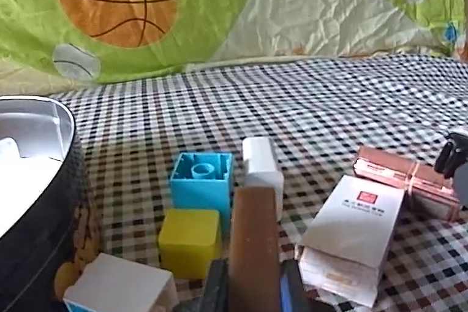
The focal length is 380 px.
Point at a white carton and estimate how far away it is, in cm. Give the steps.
Location: (343, 246)
Edges: (308, 227), (388, 249)
Apparent size = √((388 − 308)² + (249 − 227)²) = 83 px
True size ≈ 4.1 cm
Distance = focal length × true size / apparent size = 380 × 4.1 / 83 = 18.8 cm
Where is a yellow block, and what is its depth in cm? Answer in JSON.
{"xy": [190, 243], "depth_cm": 17.9}
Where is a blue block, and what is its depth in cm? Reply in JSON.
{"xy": [201, 182], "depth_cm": 19.4}
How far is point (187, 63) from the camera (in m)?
0.505
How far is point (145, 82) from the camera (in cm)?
48.8
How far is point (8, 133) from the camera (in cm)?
26.6
